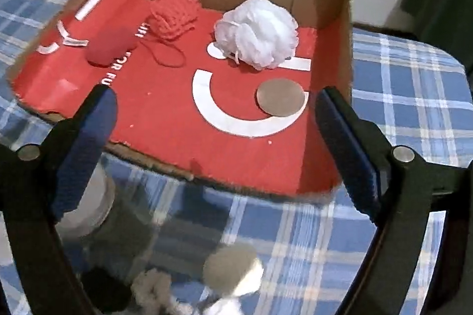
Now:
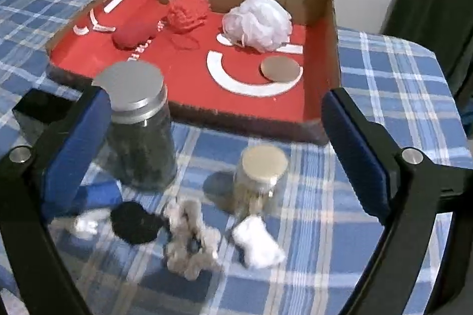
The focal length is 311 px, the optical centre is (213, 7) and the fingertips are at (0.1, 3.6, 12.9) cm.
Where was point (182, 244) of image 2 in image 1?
out of view
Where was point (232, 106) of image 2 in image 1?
[218, 151]
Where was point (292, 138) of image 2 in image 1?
[286, 197]
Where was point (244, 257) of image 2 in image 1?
out of view
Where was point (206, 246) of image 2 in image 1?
out of view
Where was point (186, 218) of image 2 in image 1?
[154, 295]
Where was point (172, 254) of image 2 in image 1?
out of view
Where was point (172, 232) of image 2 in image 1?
[140, 307]
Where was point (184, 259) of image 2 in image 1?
out of view
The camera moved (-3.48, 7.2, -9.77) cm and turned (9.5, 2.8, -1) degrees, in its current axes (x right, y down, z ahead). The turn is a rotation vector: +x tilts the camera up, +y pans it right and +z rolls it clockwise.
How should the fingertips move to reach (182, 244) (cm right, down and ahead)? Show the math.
In image 1: out of view, so can't triangulate
Depth by eye ≈ 19.5 cm
Right of the camera ≈ -2.5 cm
Down from the camera ≈ 19.0 cm
From the fingertips = (right, down, depth) − fingertips = (-2.5, 19.0, 19.5) − (0.1, 3.6, 12.9) = (-2.6, 15.4, 6.6) cm
Between the fingers? no
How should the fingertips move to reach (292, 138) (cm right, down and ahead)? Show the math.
In image 1: (286, 197)
Lens distortion: too large to triangulate
Depth by eye ≈ 30.6 cm
Right of the camera ≈ 8.5 cm
Down from the camera ≈ 14.1 cm
From the fingertips = (right, down, depth) − fingertips = (8.5, 14.1, 30.6) − (0.1, 3.6, 12.9) = (8.4, 10.5, 17.7) cm
Between the fingers? no
